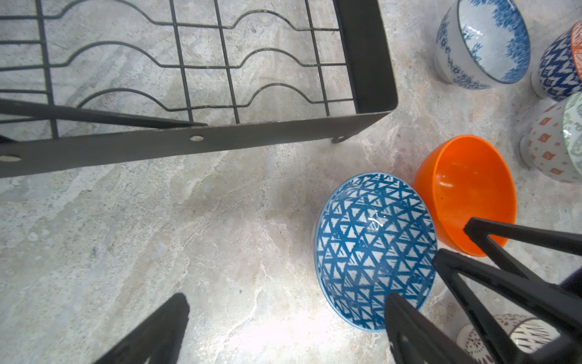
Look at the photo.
Question: What's the as-the-crow-flies distance from pixel [331, 14] to pixel [225, 91] in inches? Reply in plain English.
Answer: That's roughly 6.3 inches.

Question: If I'm looking through this camera, how far away is pixel [138, 318] in inches? Reply in plain English.
Answer: Maybe 6.5 inches.

Question: Farther one, pixel [393, 95] or pixel [331, 14]? Reply in plain English.
Answer: That's pixel [331, 14].

Question: Determine whether pixel [225, 91] is located at a distance greater than 4.9 inches from the camera. Reply YES or NO.
Answer: YES

Question: What's the length of the vector from pixel [138, 318] to pixel [511, 217] in inches? Reply in plain English.
Answer: Looks like 14.5 inches.

